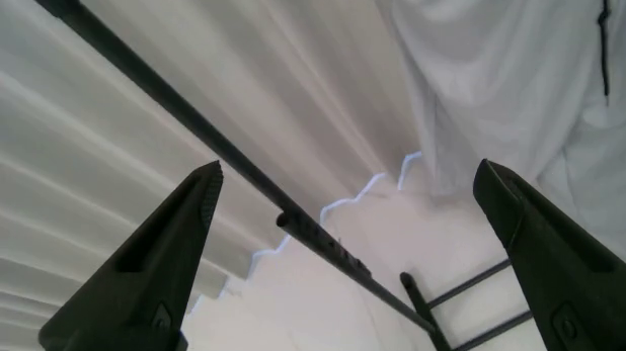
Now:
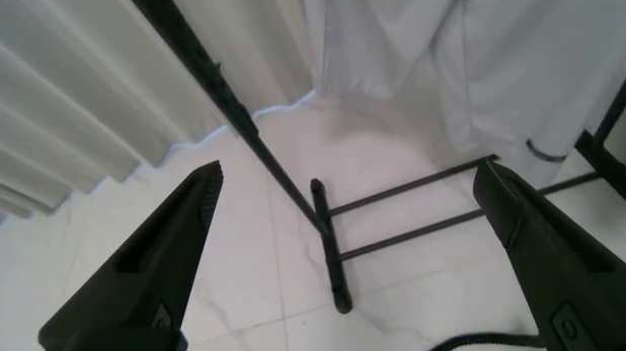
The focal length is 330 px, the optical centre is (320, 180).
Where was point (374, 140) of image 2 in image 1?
[449, 220]
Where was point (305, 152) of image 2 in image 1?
[384, 243]
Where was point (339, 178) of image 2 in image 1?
[427, 265]
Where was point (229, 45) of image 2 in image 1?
[296, 163]
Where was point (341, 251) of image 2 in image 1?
[452, 345]
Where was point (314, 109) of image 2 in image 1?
[381, 198]
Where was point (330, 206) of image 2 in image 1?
[427, 300]
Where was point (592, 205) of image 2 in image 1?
out of view
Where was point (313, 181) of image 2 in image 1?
[402, 276]
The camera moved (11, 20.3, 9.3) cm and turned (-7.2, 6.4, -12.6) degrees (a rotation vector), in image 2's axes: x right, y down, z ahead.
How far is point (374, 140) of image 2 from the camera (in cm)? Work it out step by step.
In image 1: (449, 220)
Lens distortion: small
Without the rotation = (449, 220) rotated by (7.2, -6.4, 12.6) degrees = (400, 200)
Shift in y = 200 - 140 = 60 px
Pixels from centre = 200 - 180 = 20 px
Depth = (focal length × move down - pixels from centre × move ahead) / shift = (330 × 20.3 - 20 × 9.3) / 60 = (6699 - 186) / 60 = 6513 / 60 = 108.5 cm
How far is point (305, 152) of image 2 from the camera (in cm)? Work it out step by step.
In image 1: (384, 243)
Lens distortion: small
Without the rotation = (384, 243) rotated by (7.2, -6.4, 12.6) degrees = (336, 209)
Shift in y = 209 - 152 = 57 px
Pixels from centre = 209 - 180 = 29 px
Depth = (focal length × move down - pixels from centre × move ahead) / shift = (330 × 20.3 - 29 × 9.3) / 57 = (6699 - 269.7) / 57 = 6429.3 / 57 = 112.8 cm
